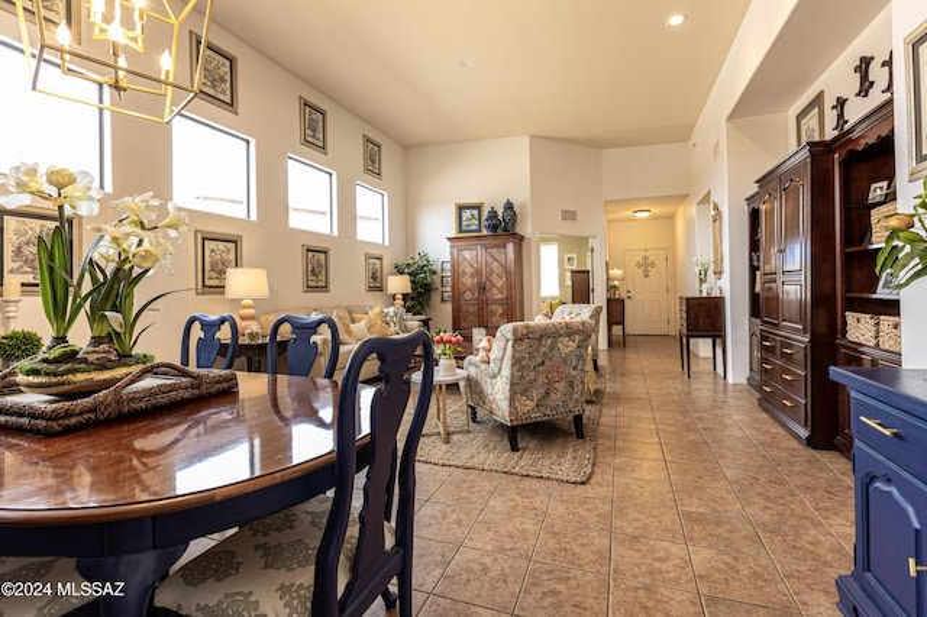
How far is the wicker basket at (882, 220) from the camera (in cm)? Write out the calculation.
Edge pixels: (881, 204), (881, 246)
True size ≈ 23.1 cm
Size in pixels = 246 - 204 = 42 px
Focal length ≈ 440 px
Distance from the camera = focal length × true size / size in pixels = 440 × 23.1 / 42 = 242.0 cm
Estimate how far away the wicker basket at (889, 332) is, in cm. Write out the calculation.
Edge pixels: (890, 316), (889, 351)
True size ≈ 19.6 cm
Size in pixels = √((890 - 889)² + (351 - 316)²) = 35 px
Distance from the camera = focal length × true size / size in pixels = 440 × 19.6 / 35 = 246.4 cm
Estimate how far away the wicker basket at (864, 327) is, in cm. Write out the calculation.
Edge pixels: (861, 313), (862, 345)
True size ≈ 19.5 cm
Size in pixels = √((862 - 861)² + (345 - 313)²) = 32 px
Distance from the camera = focal length × true size / size in pixels = 440 × 19.5 / 32 = 268.1 cm
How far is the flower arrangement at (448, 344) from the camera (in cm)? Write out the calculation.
Edge pixels: (433, 341), (463, 341)
True size ≈ 23.3 cm
Size in pixels = 463 - 433 = 30 px
Distance from the camera = focal length × true size / size in pixels = 440 × 23.3 / 30 = 341.7 cm
